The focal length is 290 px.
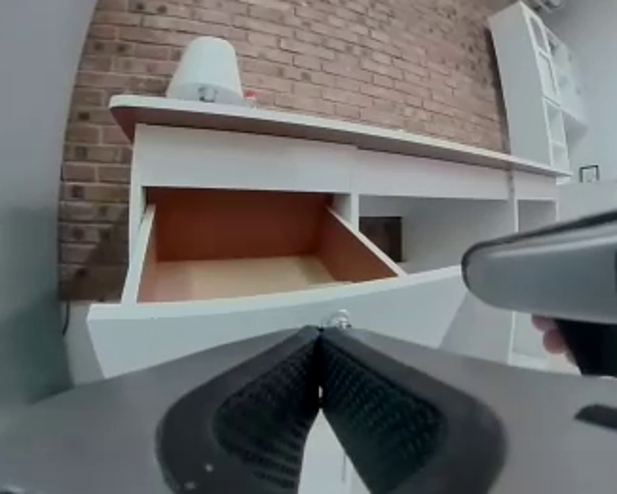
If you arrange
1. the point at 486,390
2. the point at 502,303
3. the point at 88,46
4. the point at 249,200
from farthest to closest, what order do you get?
the point at 88,46
the point at 249,200
the point at 502,303
the point at 486,390

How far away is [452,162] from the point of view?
54.4cm

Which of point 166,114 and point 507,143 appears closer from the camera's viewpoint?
point 166,114

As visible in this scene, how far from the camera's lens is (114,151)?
2.369 ft

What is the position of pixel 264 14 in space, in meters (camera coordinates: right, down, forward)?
(-0.168, -0.856, 0.835)

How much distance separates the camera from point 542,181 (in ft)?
2.35

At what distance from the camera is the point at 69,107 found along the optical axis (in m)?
0.59

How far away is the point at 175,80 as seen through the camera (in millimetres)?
605

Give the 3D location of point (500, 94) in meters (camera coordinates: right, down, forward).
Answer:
(1.260, -0.940, 1.465)

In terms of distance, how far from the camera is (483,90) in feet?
4.53

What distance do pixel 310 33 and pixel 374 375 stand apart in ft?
3.95

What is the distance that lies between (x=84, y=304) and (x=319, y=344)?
919 millimetres

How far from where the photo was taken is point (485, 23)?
1.39 meters

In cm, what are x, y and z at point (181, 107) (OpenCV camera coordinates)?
(-14.1, -14.8, 27.0)

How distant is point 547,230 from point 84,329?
101.7 centimetres

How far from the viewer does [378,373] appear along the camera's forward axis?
0.08 meters

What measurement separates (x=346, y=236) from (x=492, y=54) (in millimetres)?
1970

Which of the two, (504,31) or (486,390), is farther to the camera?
(504,31)

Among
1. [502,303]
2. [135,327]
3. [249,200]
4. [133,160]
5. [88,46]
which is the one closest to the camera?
[502,303]

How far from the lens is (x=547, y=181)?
2.410ft

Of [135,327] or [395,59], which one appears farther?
[395,59]

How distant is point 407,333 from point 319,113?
3.026 feet

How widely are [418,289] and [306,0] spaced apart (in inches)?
48.21
